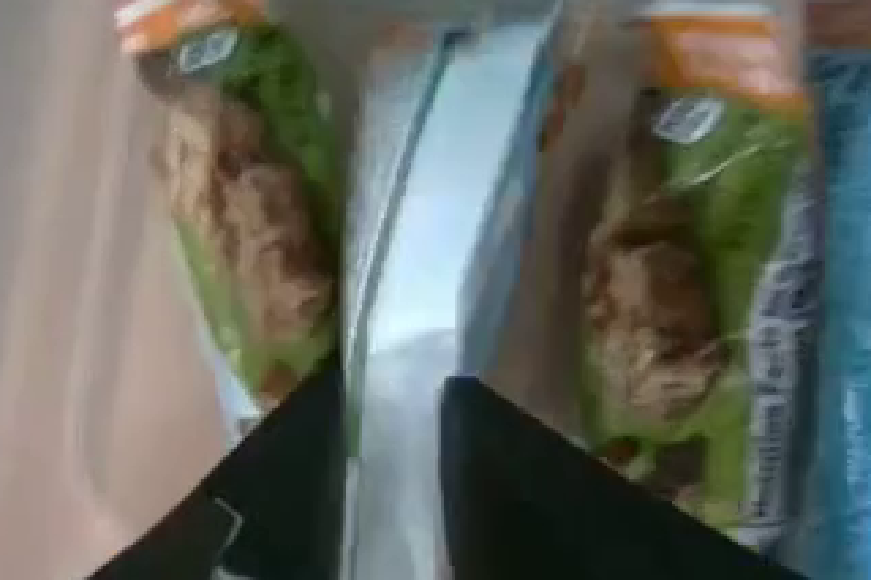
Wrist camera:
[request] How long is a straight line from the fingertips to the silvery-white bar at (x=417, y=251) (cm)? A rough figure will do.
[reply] about 2cm
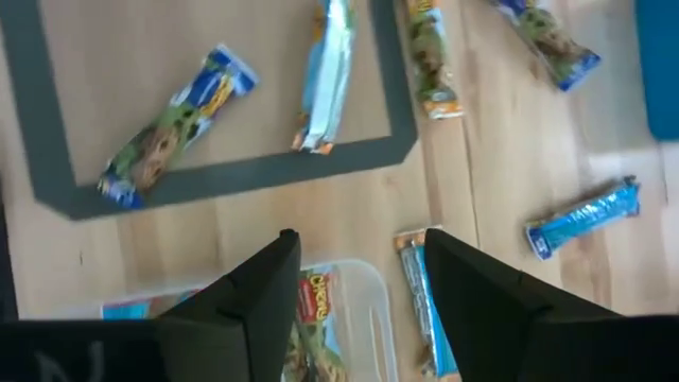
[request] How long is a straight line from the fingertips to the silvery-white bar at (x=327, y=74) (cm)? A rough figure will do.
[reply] about 19cm
